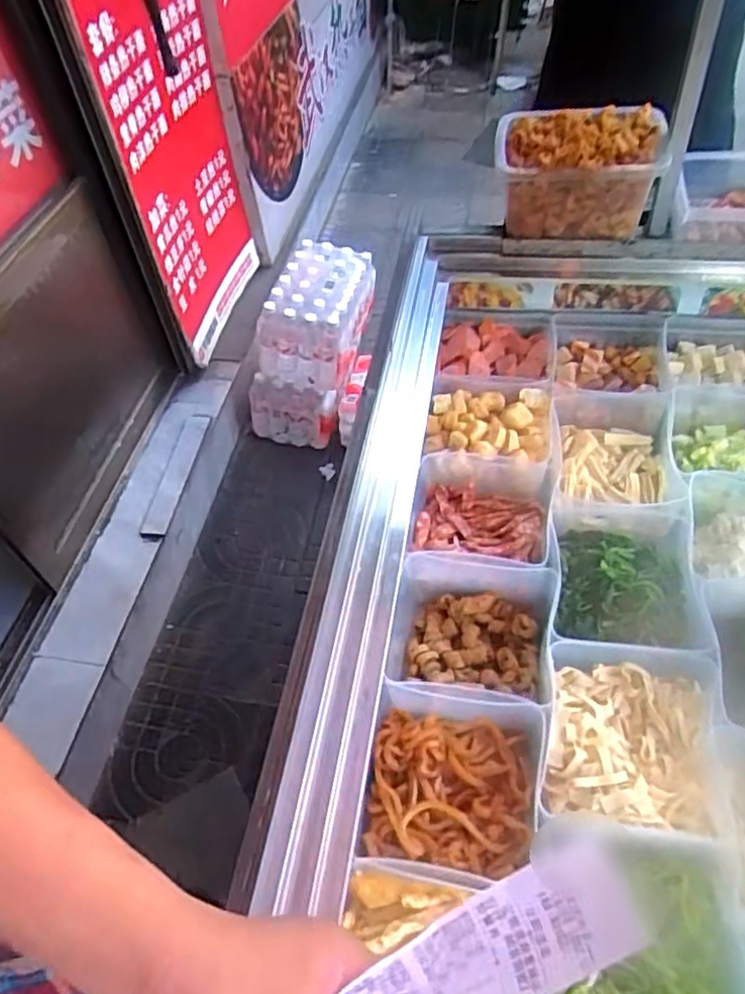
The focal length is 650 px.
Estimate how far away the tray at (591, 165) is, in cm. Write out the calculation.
Edges: (494, 160), (668, 160)
Real size ≈ 22.4 cm
Size in the image = 668 - 494 = 174 px
Depth = focal length * real size / size in the image = 650 * 22.4 / 174 = 83.7 cm
